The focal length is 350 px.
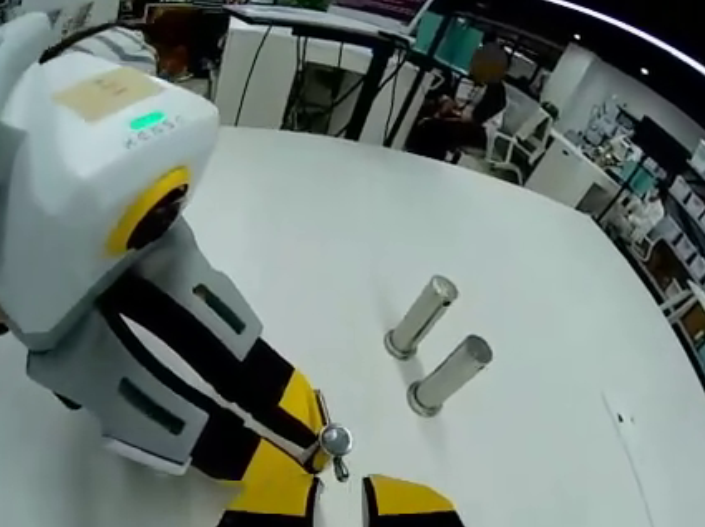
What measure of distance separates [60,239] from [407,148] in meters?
2.275

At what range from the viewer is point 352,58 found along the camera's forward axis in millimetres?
1667

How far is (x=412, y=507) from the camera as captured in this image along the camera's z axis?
0.074 metres

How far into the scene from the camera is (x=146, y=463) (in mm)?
86

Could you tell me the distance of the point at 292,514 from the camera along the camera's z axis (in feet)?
0.229

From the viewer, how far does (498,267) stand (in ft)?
1.263

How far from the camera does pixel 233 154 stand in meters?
0.370

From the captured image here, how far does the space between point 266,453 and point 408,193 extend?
37.3 centimetres

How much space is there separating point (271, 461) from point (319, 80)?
7.606ft

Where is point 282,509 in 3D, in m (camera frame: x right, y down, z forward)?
(-0.017, 0.062, 0.072)

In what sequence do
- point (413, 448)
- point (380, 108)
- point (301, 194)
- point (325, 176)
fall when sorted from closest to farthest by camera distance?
point (413, 448)
point (301, 194)
point (325, 176)
point (380, 108)

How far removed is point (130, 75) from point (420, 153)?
7.469 feet

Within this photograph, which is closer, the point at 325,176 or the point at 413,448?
the point at 413,448

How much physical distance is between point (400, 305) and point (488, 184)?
1.386ft

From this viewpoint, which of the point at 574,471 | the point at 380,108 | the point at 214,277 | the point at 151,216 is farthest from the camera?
the point at 380,108

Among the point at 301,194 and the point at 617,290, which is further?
the point at 617,290

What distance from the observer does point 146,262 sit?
0.365 ft

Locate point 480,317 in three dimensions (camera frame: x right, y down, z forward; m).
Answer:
(0.117, 0.046, 0.304)

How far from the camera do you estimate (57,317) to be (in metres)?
0.062

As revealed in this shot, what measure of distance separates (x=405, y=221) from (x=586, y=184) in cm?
347.1

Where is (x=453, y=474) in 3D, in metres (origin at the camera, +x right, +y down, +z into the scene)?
(0.066, 0.127, 0.183)

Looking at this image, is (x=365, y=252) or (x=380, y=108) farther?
(x=380, y=108)

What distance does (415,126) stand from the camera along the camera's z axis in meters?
2.091
